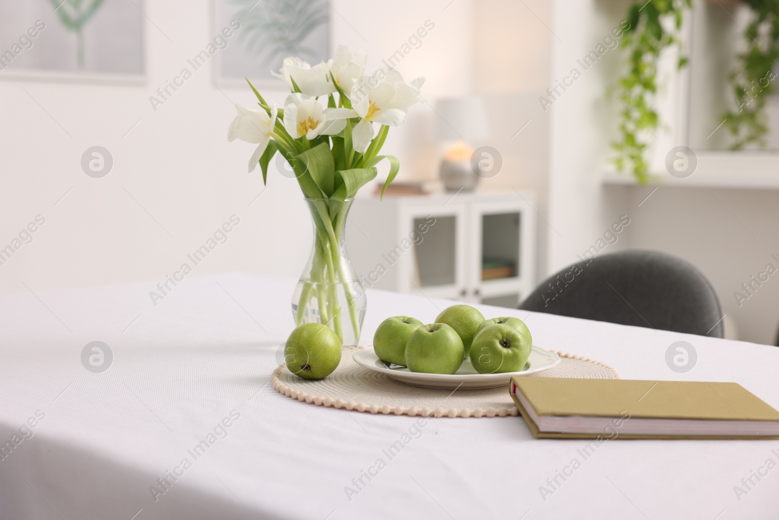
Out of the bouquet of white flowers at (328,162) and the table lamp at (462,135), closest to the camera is the bouquet of white flowers.
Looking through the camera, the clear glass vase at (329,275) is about 1.51 metres away.
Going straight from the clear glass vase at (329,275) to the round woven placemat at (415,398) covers 0.26 metres.
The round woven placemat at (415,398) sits 1.31 metres from the camera.
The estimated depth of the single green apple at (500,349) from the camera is 1.32 metres.
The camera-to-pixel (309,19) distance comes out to 3.31 metres.
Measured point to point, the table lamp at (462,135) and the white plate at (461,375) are 2.35 metres apart.
